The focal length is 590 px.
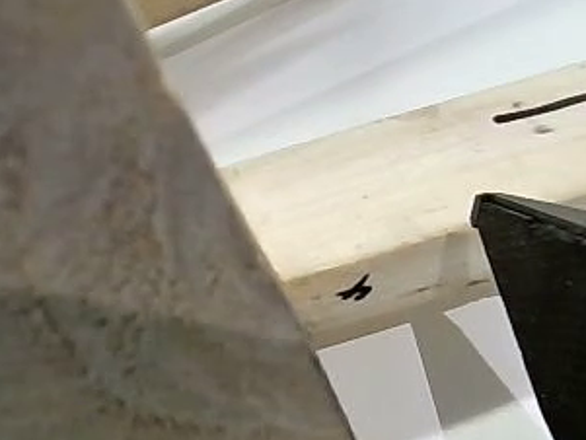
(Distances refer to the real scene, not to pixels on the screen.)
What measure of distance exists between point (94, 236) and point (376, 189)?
8.2cm

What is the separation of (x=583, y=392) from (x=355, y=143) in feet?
0.226

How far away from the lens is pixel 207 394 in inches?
2.58

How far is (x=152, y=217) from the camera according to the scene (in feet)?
0.177

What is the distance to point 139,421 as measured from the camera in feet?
0.209

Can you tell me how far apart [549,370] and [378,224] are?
42 mm

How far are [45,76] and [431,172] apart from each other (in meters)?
0.095

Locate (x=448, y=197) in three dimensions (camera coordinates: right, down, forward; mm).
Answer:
(30, -5, 123)

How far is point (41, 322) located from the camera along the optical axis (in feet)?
0.177

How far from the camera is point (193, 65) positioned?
224 mm

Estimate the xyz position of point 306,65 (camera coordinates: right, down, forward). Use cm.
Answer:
(0.5, -5.5, 21.1)

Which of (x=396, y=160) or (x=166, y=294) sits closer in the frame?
(x=166, y=294)

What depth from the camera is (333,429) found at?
0.079m

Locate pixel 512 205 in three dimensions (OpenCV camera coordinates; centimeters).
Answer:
(3.2, -0.2, 9.4)

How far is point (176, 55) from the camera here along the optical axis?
232mm

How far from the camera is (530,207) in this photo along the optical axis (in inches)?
3.56

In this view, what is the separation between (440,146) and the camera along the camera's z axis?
13.1 cm

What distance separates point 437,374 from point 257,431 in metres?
0.064

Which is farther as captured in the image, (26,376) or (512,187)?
(512,187)

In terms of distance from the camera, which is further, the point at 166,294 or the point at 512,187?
the point at 512,187

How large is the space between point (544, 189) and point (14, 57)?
104 mm
